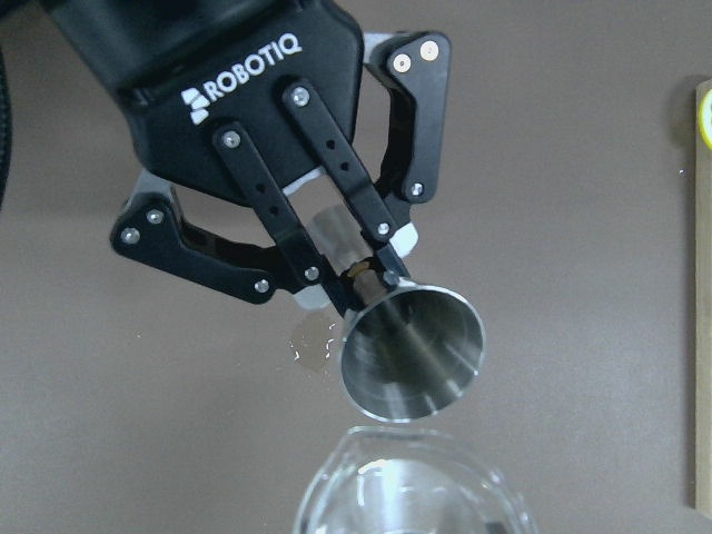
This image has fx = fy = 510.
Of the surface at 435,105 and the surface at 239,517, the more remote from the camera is the surface at 239,517.
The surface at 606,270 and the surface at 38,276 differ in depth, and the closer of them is the surface at 38,276.
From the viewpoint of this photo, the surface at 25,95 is 32.1 centimeters away.
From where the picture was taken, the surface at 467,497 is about 36.9 centimeters away.
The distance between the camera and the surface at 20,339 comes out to 32.5 centimeters.
